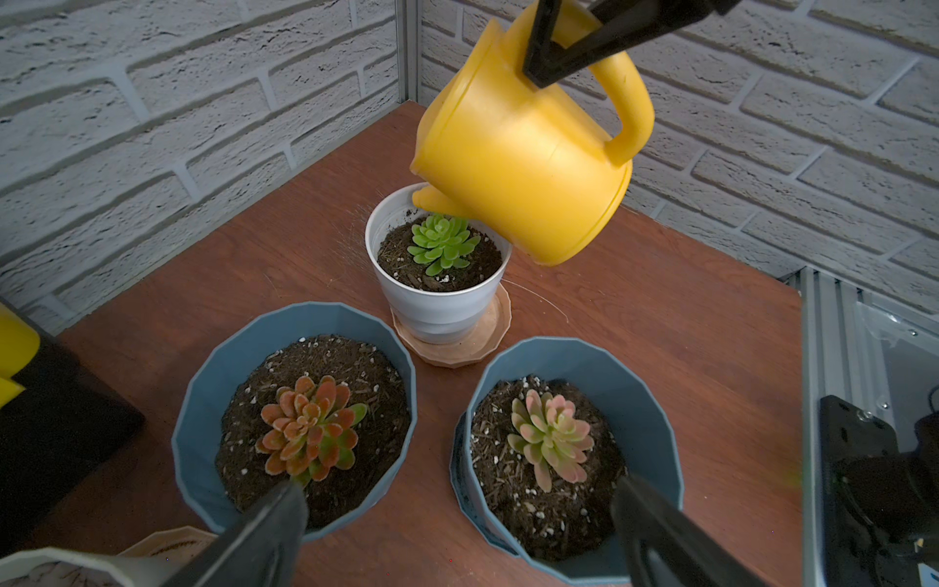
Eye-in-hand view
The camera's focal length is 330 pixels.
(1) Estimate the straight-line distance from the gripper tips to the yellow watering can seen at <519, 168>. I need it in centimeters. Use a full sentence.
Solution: The gap from the gripper tips to the yellow watering can seen at <519, 168> is around 16.4 cm.
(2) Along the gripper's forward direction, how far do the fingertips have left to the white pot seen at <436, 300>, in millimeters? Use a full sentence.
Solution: Along where the gripper points, the separation between its tips and the white pot seen at <436, 300> is 180 mm.
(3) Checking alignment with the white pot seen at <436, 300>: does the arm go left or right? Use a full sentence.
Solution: The side of the gripper that the white pot seen at <436, 300> is on is the left.
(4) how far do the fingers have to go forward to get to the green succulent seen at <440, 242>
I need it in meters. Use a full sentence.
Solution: Counting only the direction the gripper points, the green succulent seen at <440, 242> is ahead of the jaw tips by 0.237 m.
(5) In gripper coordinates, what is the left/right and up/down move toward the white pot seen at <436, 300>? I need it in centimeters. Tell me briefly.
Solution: Go 2.1 cm left and 3.2 cm down.
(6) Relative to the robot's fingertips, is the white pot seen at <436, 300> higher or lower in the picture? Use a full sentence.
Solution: In the picture, the white pot seen at <436, 300> appears higher than the robot's fingertips.
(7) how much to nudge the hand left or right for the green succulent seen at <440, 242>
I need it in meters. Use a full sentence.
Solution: The TCP must translate sideways to align with the green succulent seen at <440, 242>, by 0.020 m left.
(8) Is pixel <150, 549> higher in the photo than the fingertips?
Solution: No.
